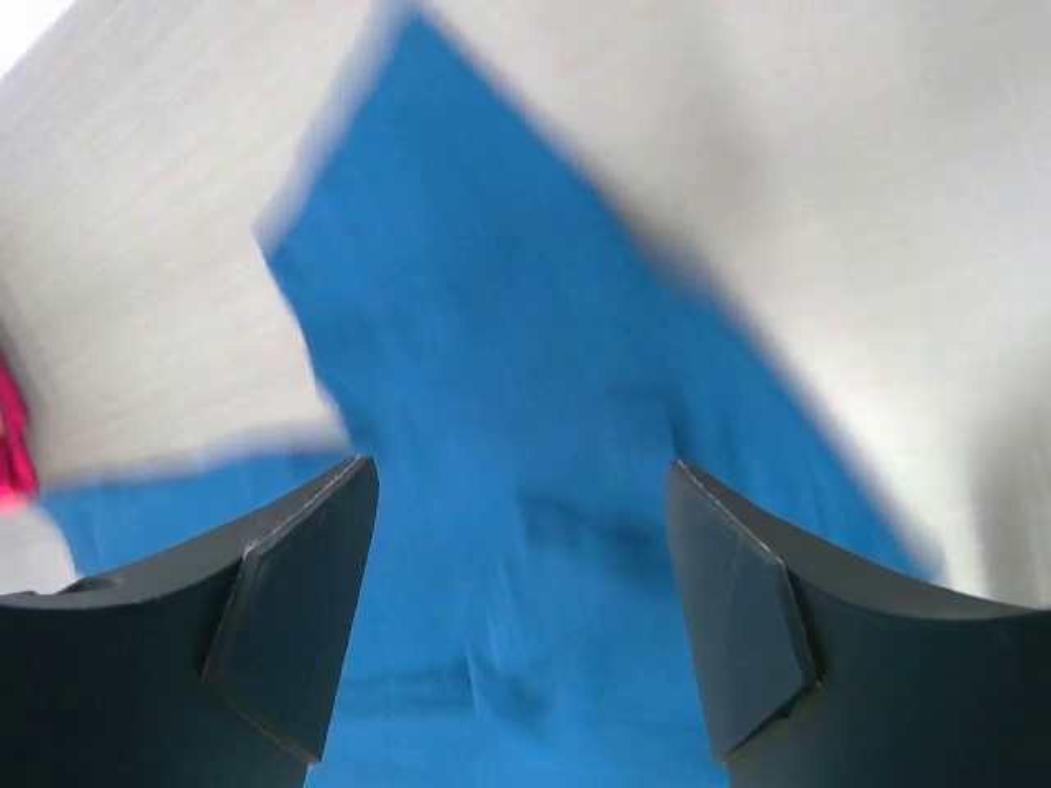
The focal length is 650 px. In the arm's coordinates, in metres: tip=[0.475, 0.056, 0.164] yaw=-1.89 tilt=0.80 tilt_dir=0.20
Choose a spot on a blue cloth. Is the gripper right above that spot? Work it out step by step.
Blue cloth: pixel (523, 378)
Going straight down, the gripper lands at: (673, 375)
Offset right in the image ≈ -0.071 m
Offset up in the image ≈ -0.008 m
Image right, in the arm's axes = (cos(yaw), sin(yaw)) = (cos(-1.89), sin(-1.89)) = (-0.314, -0.949)
Image up, in the arm's axes = (-sin(yaw), cos(yaw)) = (0.949, -0.314)
Move = offset right * image right + offset up * image up = -0.071 * (-0.314, -0.949) + (-0.008) * (0.949, -0.314) = (0.015, 0.070) m
New position = tip + move = (0.475, 0.056) + (0.015, 0.070) = (0.490, 0.126) m
Length of the move = sqrt(0.015^2 + 0.070^2) = 0.072 m
Lined up (within 0.02 m)? 0.072 >= 0.02, so no
